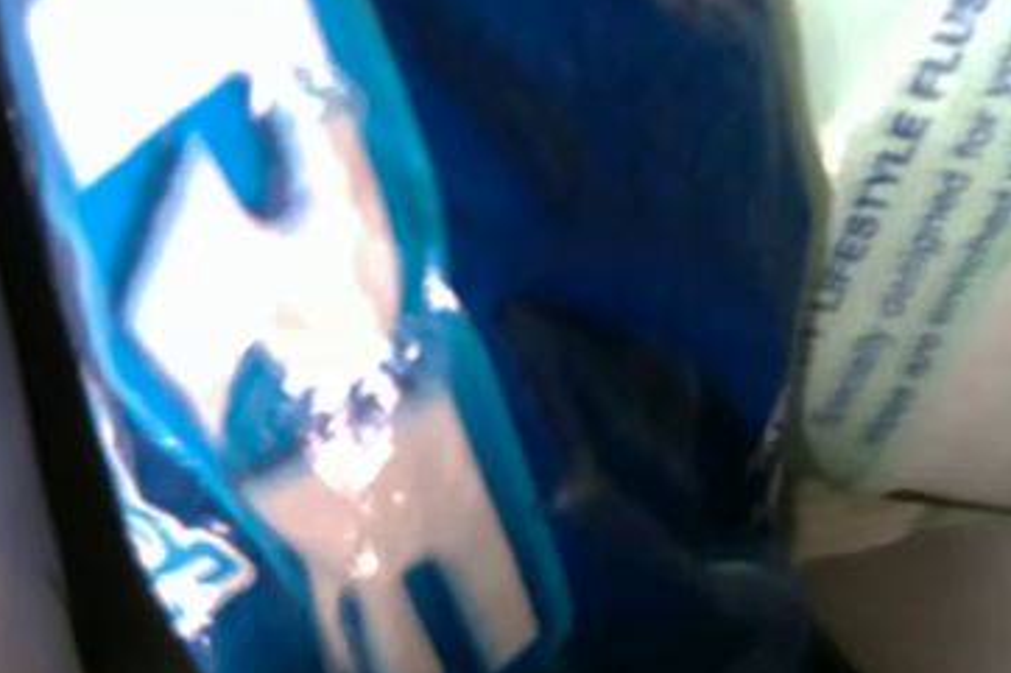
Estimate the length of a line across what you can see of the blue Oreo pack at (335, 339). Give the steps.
True size ≈ 4.9 cm
Edge pixels: (76, 339), (783, 339)
Size in the image = 783 - 76 = 707 px
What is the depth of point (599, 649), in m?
0.061
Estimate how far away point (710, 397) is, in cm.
6.8
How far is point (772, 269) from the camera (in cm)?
6.9
